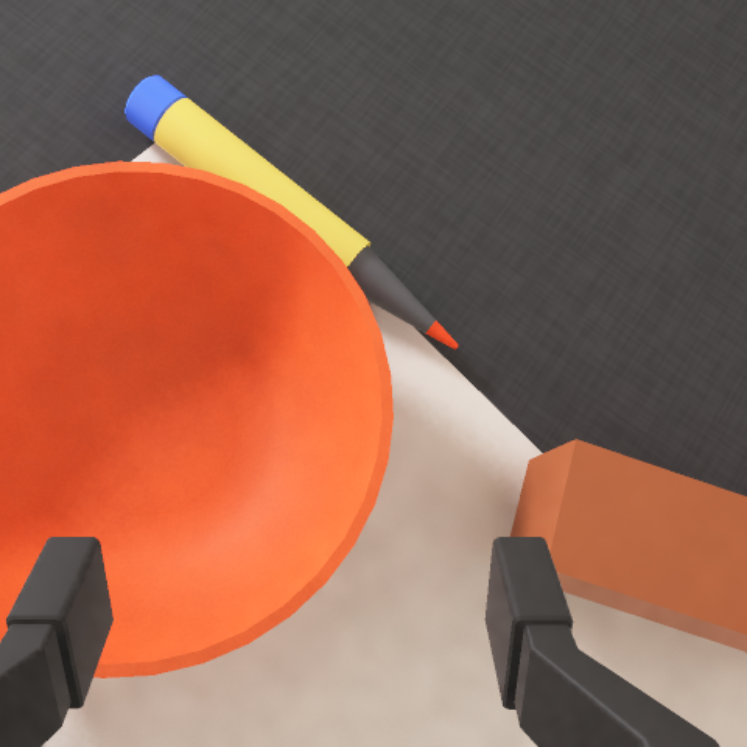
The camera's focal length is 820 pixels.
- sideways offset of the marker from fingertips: 2.2 cm left.
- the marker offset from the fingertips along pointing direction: 12.4 cm.
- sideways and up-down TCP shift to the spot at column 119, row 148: 6.4 cm left and 5.4 cm up.
